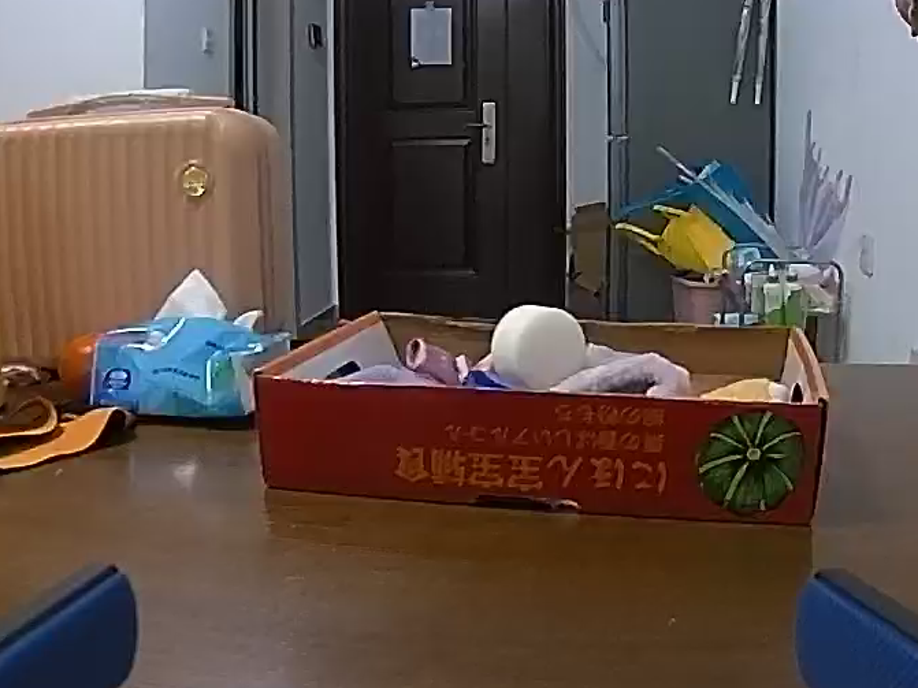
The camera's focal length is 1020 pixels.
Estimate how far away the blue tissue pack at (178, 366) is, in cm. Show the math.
Physical size ≈ 10.6 cm
Endpoints: (150, 417), (217, 299)
Size in pixels = √((217 - 150)² + (417 - 299)²) = 136 px
Distance from the camera = focal length × physical size / size in pixels = 1020 × 10.6 / 136 = 79.5 cm
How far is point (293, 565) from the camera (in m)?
0.50
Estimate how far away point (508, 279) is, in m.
5.24
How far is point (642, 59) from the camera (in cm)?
329.7
